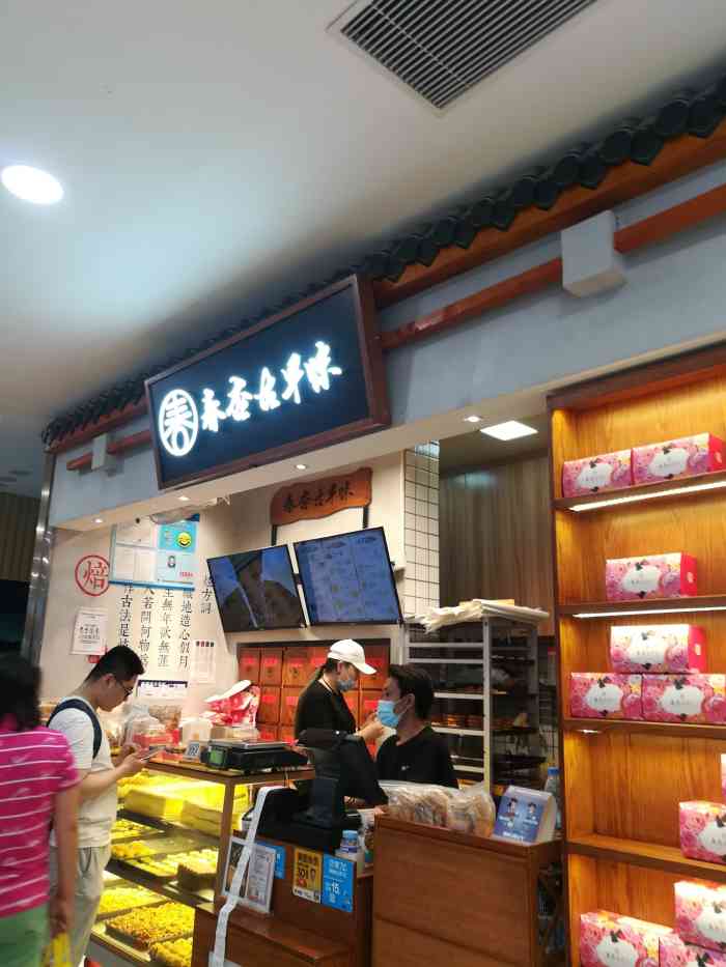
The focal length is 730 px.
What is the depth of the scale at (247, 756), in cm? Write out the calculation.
Edges: (200, 757), (307, 758)
True size ≈ 48.9 cm
Apparent size = √((307 − 200)² + (758 − 757)²) = 107 px
Depth = focal length × true size ÷ apparent size = 730 × 48.9 ÷ 107 = 333.6 cm
